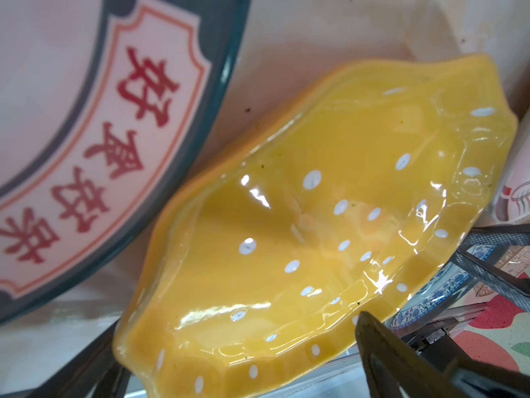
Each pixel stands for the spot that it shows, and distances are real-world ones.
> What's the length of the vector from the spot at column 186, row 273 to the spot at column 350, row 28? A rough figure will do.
10 centimeters
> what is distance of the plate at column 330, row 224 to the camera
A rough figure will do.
11 centimeters
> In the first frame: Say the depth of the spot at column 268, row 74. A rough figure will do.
7 centimeters
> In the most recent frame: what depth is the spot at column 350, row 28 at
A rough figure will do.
7 centimeters
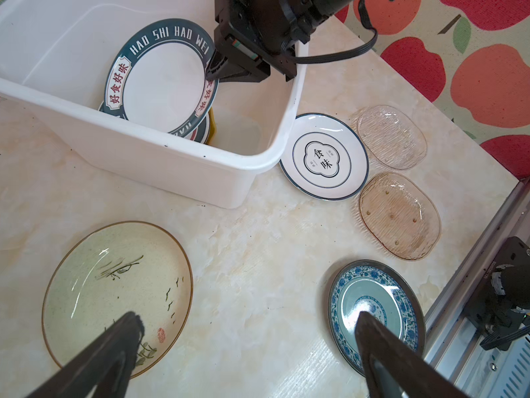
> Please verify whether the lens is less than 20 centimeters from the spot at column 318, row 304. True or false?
false
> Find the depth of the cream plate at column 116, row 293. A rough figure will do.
29 centimeters
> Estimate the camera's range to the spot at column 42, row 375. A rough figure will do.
25 centimeters
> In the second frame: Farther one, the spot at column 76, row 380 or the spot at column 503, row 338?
the spot at column 503, row 338
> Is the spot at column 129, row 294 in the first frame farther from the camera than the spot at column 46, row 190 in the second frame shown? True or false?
false
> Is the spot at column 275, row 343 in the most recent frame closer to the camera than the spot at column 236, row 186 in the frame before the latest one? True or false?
false
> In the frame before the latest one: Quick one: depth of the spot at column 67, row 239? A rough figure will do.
5 centimeters
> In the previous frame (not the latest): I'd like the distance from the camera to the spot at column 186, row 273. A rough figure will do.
9 centimeters
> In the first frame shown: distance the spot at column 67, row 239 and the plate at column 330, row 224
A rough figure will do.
10 centimeters
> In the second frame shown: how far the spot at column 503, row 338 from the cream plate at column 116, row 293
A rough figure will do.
57 centimeters
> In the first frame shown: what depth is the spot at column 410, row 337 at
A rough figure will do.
39 centimeters
